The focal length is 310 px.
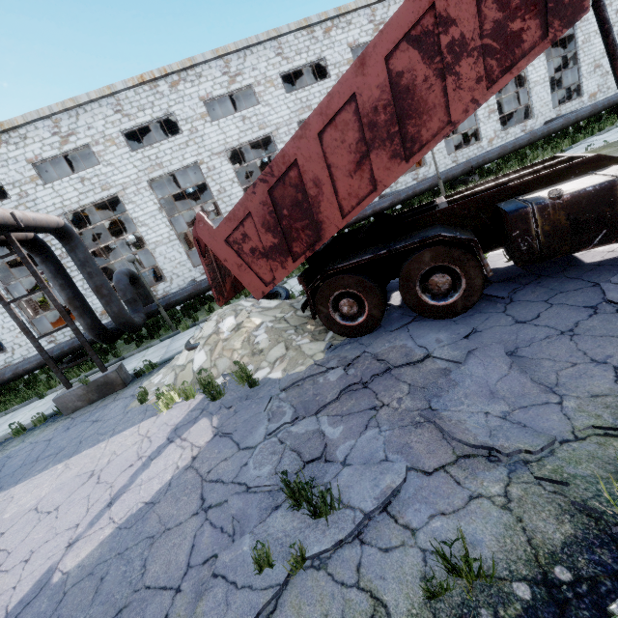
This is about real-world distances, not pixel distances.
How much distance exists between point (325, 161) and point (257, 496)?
4.40 metres

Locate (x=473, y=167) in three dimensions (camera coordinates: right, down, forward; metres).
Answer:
(8.68, -7.46, 16.30)

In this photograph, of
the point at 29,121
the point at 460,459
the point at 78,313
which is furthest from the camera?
the point at 29,121

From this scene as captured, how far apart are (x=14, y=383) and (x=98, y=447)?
14.4 m

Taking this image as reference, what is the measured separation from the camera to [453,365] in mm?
4086

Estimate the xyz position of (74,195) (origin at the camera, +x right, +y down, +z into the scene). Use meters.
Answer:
(-12.07, -5.85, 15.93)

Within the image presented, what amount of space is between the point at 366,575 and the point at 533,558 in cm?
114

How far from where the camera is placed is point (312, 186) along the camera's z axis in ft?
15.4

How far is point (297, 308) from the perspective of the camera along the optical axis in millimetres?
7836

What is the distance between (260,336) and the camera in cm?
674

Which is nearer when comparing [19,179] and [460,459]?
[460,459]

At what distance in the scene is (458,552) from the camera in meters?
2.22

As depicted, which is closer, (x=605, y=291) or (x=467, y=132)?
(x=605, y=291)

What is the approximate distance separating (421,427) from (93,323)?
1169 cm

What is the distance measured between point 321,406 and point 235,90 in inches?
733

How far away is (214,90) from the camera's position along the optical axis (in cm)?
1648

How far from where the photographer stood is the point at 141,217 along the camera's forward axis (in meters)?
16.9

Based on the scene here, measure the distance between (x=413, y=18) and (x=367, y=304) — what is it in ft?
12.4

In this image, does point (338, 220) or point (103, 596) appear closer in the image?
point (103, 596)

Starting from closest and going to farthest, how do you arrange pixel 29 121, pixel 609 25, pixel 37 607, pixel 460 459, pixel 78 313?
pixel 460 459
pixel 37 607
pixel 609 25
pixel 78 313
pixel 29 121

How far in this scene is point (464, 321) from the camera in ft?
16.2

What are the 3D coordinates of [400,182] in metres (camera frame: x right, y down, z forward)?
(5.96, -8.30, 20.19)

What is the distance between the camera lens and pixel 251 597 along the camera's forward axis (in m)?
2.43
